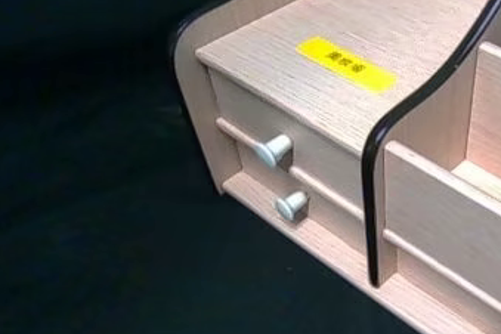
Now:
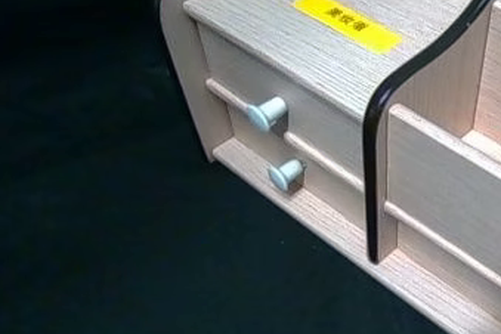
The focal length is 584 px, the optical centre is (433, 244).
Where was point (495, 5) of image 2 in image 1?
[481, 47]
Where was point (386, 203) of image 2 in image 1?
[385, 230]
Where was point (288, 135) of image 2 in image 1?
[293, 169]
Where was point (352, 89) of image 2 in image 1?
[351, 127]
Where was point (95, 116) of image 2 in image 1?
[111, 153]
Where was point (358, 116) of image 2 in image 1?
[357, 151]
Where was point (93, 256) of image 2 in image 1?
[112, 285]
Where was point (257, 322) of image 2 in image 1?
out of view
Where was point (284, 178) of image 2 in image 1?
[290, 208]
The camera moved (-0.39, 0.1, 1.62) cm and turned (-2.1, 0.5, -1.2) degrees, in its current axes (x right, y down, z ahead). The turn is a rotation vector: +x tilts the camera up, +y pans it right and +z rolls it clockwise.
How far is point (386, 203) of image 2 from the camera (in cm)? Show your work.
In image 1: (385, 230)
Lens distortion: small
Corrected for the turn = (385, 230) rotated by (2.1, -0.5, 1.2) degrees = (380, 207)
Disparity in x = 380 - 386 = -6 px, too small to triangulate
Depth by eye ~ 22.7 cm
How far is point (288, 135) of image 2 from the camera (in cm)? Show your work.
In image 1: (293, 169)
Lens distortion: small
Corrected for the turn = (293, 169) rotated by (2.1, -0.5, 1.2) degrees = (289, 144)
Disparity in y = 144 - 135 = 9 px, too small to triangulate
Depth by eye ~ 24.5 cm
